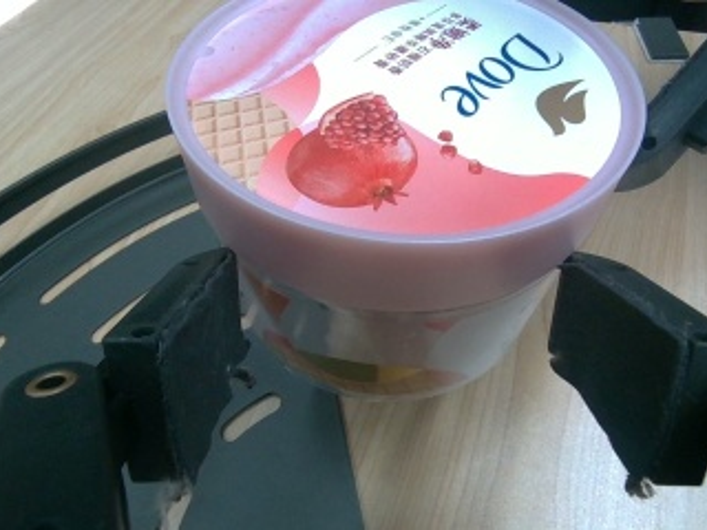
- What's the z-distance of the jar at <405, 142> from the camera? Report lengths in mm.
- Roughly 76mm.
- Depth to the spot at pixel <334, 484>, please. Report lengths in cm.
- Roughly 16.9cm.
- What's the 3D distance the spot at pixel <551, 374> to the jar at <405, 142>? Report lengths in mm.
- Roughly 142mm.
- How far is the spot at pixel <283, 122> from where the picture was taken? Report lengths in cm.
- Roughly 8.0cm.
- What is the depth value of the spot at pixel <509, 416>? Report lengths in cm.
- Roughly 17.7cm.
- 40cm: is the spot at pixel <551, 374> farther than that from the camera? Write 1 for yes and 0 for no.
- 0
